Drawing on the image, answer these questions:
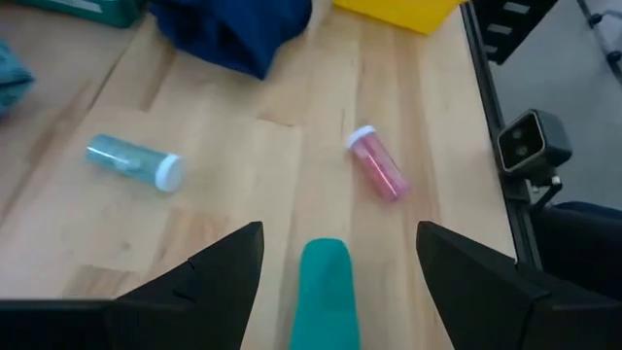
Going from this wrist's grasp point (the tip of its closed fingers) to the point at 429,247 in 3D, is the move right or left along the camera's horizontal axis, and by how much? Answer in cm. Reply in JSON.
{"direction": "right", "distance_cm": 2.6}

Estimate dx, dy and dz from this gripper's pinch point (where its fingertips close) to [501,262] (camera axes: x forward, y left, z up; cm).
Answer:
(-3.6, -3.4, -0.1)

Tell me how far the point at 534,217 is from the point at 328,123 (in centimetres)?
20.0

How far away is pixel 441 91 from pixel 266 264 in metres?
0.254

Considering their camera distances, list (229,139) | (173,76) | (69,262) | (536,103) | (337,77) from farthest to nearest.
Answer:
1. (536,103)
2. (337,77)
3. (173,76)
4. (229,139)
5. (69,262)

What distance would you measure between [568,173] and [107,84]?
1.788 meters

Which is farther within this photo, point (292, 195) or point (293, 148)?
point (293, 148)

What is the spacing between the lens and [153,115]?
10.30 inches

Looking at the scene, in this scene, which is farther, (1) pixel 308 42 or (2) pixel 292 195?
(1) pixel 308 42

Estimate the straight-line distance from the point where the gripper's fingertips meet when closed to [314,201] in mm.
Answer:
139

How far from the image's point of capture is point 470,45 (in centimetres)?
38.4

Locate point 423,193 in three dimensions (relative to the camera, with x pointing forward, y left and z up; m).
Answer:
(0.268, -0.093, -0.014)

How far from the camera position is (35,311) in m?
0.035

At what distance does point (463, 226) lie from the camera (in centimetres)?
26.0

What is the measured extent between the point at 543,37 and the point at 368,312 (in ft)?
7.984

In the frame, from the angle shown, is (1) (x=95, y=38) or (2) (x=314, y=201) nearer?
(2) (x=314, y=201)

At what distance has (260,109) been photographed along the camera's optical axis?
0.283m

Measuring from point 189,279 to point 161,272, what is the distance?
0.536 ft

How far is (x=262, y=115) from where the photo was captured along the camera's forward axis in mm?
280

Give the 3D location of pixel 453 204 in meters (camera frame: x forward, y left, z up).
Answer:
(0.269, -0.119, -0.023)

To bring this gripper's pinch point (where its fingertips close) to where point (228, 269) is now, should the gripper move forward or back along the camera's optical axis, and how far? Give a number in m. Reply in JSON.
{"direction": "back", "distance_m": 0.035}

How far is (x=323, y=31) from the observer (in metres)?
0.349

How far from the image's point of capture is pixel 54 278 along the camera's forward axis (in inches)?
7.61

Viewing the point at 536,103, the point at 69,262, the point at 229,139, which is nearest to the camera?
the point at 69,262

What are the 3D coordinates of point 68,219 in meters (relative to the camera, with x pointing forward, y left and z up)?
(0.211, 0.167, -0.028)

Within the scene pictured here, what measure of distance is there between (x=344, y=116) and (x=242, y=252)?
231mm

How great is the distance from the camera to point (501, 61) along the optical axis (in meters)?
0.663
